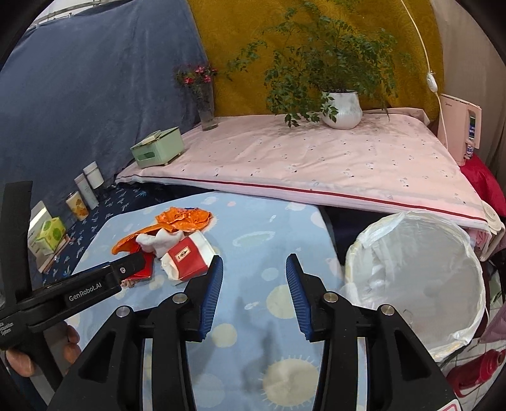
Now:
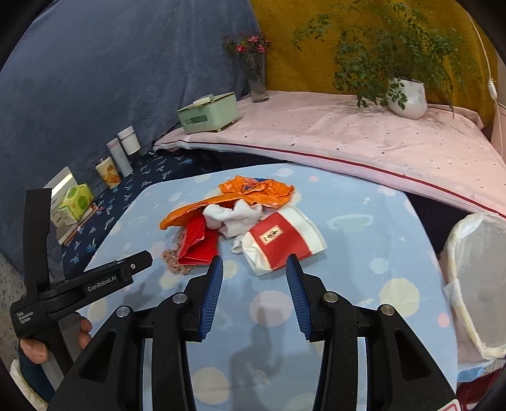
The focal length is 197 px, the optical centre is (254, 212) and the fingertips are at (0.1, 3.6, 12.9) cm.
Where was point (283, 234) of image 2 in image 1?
[190, 253]
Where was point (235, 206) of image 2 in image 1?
[156, 234]
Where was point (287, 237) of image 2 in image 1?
[193, 255]
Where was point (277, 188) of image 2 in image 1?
[198, 215]
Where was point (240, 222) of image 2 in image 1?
[163, 246]
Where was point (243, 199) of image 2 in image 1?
[163, 228]
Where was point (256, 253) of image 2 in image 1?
[170, 268]
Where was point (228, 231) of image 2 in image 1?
[157, 253]
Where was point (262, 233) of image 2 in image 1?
[176, 253]
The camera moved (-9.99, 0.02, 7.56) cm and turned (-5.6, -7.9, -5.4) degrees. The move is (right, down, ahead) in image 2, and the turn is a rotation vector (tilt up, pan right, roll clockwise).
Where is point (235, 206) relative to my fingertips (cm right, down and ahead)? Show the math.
Match in image 1: (156, 234)
Lens distortion: too large to triangulate
Depth by eye: about 25.2 cm
Right of the camera = (x - centre x) * depth / focal length = (235 - 254) * 25.2 / 197 = -2.4 cm
Down from the camera = (y - centre y) * depth / focal length = (206 - 212) * 25.2 / 197 = -0.8 cm
Offset = (right, down, depth) - fingertips = (-2.4, -0.8, 25.2) - (0.1, 3.6, 12.9) = (-2.5, -4.4, 12.3) cm
Between the fingers? no
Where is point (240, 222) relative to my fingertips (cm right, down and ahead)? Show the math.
Match in image 1: (163, 246)
Lens distortion: too large to triangulate
Depth by eye: about 26.8 cm
Right of the camera = (x - centre x) * depth / focal length = (240 - 254) * 26.8 / 197 = -1.9 cm
Down from the camera = (y - centre y) * depth / focal length = (222 - 212) * 26.8 / 197 = 1.4 cm
Offset = (right, down, depth) - fingertips = (-1.9, 1.4, 26.8) - (0.1, 3.6, 12.9) = (-2.0, -2.2, 13.9) cm
Between the fingers? no
